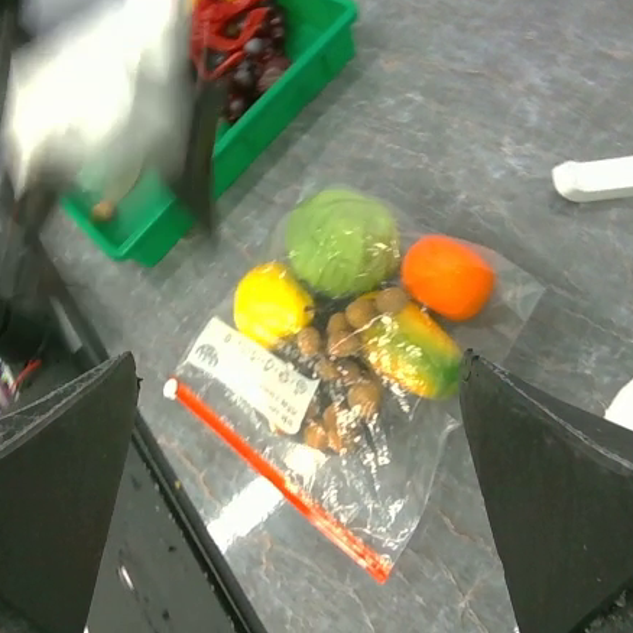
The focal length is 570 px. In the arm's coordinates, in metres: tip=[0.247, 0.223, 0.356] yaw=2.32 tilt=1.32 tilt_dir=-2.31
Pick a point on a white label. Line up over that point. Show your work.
White label: at (265, 380)
Spot straight below the gripper: (428, 495)
Error right in the picture ≈ -0.122 m
Error up in the picture ≈ 0.092 m
Picture right, in the arm's axes = (cos(yaw), sin(yaw)) = (cos(2.32), sin(2.32)) = (-0.681, 0.732)
Picture up, in the arm's axes = (-sin(yaw), cos(yaw)) = (-0.732, -0.681)
Move = error right × picture right + error up × picture up = -0.122 × (-0.681, 0.732) + 0.092 × (-0.732, -0.681) = (0.016, -0.152) m
Goal = tip + move = (0.247, 0.223) + (0.016, -0.152) = (0.263, 0.071) m
Length of the move = √(0.016² + (-0.152)²) = 0.153 m
Lined up to begin with (within 0.02 m)? 0.153 ≥ 0.02, so no
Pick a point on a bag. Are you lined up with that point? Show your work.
Bag: at (323, 370)
Spot straight below the gripper: (428, 495)
Error right in the picture ≈ -0.068 m
Error up in the picture ≈ 0.090 m
Picture right, in the arm's axes = (cos(yaw), sin(yaw)) = (cos(2.32), sin(2.32)) = (-0.681, 0.732)
Picture up, in the arm's axes = (-sin(yaw), cos(yaw)) = (-0.732, -0.681)
Move = error right × picture right + error up × picture up = -0.068 × (-0.681, 0.732) + 0.090 × (-0.732, -0.681) = (-0.020, -0.111) m
Goal = tip + move = (0.247, 0.223) + (-0.020, -0.111) = (0.227, 0.112) m
Length of the move = √((-0.020)² + (-0.111)²) = 0.113 m
Lined up (within 0.02 m)? 0.113 ≥ 0.02, so no
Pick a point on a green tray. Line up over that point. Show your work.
Green tray: at (149, 224)
Spot straight below the gripper: (428, 495)
Error right in the picture ≈ -0.242 m
Error up in the picture ≈ 0.257 m
Picture right, in the arm's axes = (cos(yaw), sin(yaw)) = (cos(2.32), sin(2.32)) = (-0.681, 0.732)
Picture up, in the arm's axes = (-sin(yaw), cos(yaw)) = (-0.732, -0.681)
Move = error right × picture right + error up × picture up = -0.242 × (-0.681, 0.732) + 0.257 × (-0.732, -0.681) = (-0.023, -0.352) m
Goal = tip + move = (0.247, 0.223) + (-0.023, -0.352) = (0.224, -0.129) m
Length of the move = √((-0.023)² + (-0.352)²) = 0.353 m
Lined up to begin with (within 0.02 m)? 0.353 ≥ 0.02, so no
